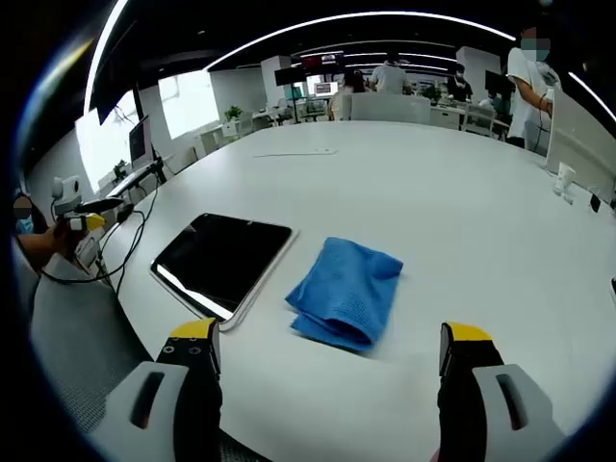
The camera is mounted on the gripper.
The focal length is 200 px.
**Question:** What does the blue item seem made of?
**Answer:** Soft woven fabric

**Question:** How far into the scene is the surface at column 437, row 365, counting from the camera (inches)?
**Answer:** 5

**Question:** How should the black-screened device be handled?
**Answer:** Gently, by its edges

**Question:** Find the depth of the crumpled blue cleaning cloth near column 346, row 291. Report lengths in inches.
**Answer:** 7

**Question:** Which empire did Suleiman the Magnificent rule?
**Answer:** The Ottoman Empire

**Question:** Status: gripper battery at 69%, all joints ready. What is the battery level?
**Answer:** 69%

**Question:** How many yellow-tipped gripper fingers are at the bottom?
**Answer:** Two

